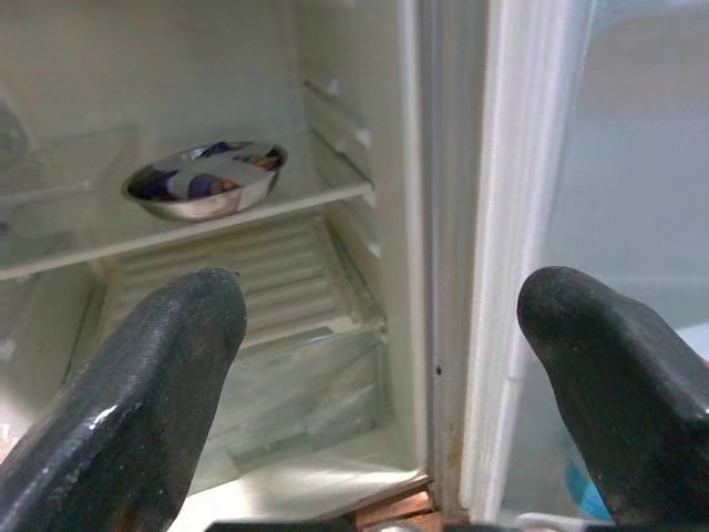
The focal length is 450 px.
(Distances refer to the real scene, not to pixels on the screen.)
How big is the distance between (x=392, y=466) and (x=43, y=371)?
17.25 inches

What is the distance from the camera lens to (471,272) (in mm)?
315

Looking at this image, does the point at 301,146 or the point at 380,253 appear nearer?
the point at 380,253

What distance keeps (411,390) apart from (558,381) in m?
0.46

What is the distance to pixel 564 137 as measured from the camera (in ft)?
0.70

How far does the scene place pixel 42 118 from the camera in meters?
0.56

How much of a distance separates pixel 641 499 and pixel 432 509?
631 millimetres

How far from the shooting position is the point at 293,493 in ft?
1.96

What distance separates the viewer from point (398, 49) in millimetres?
320

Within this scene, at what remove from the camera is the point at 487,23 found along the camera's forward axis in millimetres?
223

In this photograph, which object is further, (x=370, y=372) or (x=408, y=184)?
(x=370, y=372)

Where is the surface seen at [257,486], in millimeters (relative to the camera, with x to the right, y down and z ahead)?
(-131, 296, 606)

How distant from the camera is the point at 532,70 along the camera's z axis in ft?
0.67

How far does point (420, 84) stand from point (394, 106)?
40 millimetres

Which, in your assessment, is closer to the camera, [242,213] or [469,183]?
[469,183]

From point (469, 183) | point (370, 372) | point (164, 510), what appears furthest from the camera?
point (370, 372)

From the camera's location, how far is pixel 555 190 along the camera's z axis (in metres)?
0.23

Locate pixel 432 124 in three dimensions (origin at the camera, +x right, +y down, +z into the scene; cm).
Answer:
(5.5, -10.0, 32.0)

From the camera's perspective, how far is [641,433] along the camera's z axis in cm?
6.5

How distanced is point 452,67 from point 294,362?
37.3 centimetres

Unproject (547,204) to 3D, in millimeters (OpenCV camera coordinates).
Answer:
(99, -32, 232)

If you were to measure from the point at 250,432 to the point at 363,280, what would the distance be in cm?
24.4

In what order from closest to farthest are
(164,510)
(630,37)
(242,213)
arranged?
(164,510), (630,37), (242,213)
